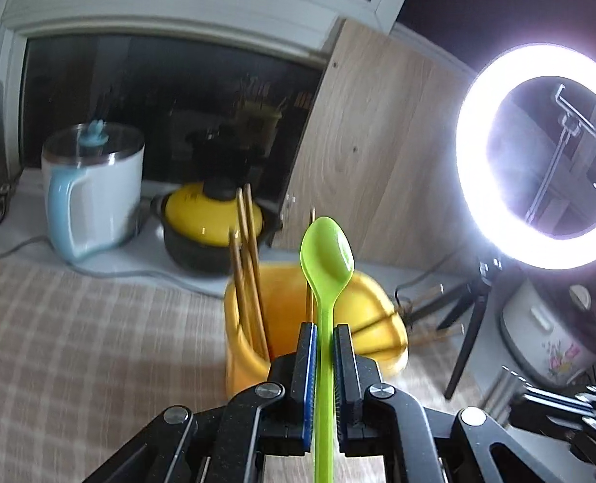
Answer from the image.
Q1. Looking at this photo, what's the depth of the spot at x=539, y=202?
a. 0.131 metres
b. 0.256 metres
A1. b

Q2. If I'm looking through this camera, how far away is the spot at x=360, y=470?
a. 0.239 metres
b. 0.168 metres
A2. a

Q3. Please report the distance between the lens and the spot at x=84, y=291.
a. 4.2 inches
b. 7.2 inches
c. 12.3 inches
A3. c

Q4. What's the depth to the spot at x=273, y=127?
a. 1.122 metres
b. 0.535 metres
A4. b

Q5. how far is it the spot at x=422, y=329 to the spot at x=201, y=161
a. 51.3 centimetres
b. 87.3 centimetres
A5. a

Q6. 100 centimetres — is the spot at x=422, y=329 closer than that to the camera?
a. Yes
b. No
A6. a

